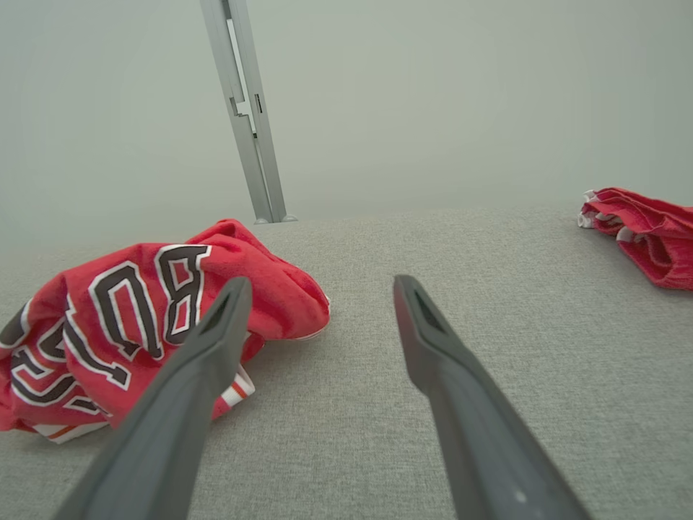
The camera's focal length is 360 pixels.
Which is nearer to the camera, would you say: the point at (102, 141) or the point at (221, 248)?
point at (221, 248)
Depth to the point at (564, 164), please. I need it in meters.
0.757
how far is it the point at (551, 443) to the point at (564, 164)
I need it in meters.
0.713
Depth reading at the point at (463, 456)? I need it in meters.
0.066
